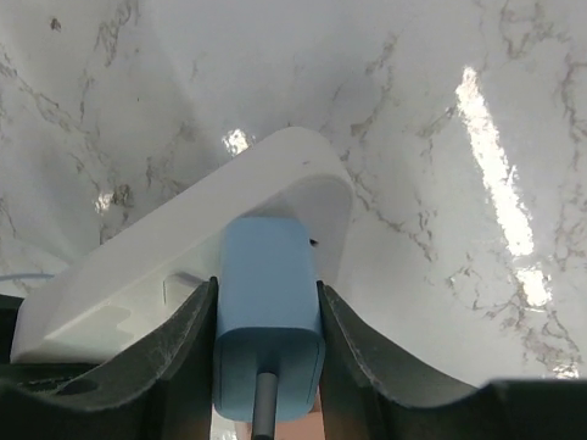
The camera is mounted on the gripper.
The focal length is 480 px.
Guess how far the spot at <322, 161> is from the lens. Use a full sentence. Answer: The spot at <322, 161> appears at a camera distance of 0.151 m.
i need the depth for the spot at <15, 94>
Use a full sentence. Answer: From where the picture was taken, the spot at <15, 94> is about 0.230 m away.
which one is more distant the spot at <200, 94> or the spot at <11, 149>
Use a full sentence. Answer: Looking at the spot at <200, 94> and the spot at <11, 149>, the one further back is the spot at <11, 149>.
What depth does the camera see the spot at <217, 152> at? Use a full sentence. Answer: Seen from the camera, the spot at <217, 152> lies at a depth of 0.216 m.
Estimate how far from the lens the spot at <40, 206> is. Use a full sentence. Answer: The camera sees the spot at <40, 206> at a depth of 0.251 m.
